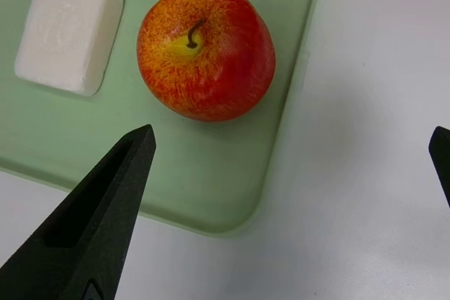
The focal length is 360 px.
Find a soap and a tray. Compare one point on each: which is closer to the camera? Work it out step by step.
Soap: pixel (77, 0), depth ≈ 25.8 cm
Tray: pixel (37, 131), depth ≈ 28.6 cm
Comparison: 25.8 < 28.6
Closer: soap
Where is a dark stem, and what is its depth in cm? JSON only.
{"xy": [191, 42], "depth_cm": 20.0}
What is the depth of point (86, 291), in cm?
7.3
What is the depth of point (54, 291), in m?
0.06
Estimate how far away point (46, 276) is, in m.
0.07
